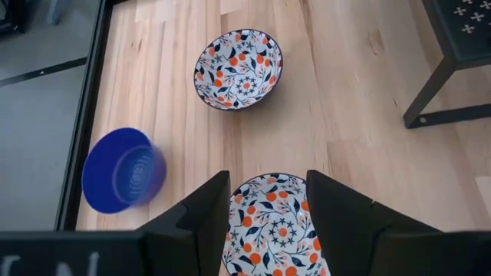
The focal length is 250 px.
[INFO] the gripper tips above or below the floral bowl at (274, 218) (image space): above
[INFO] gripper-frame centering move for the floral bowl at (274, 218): 0.020 metres right, 0.130 metres down
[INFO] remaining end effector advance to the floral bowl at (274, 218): 0.145 metres
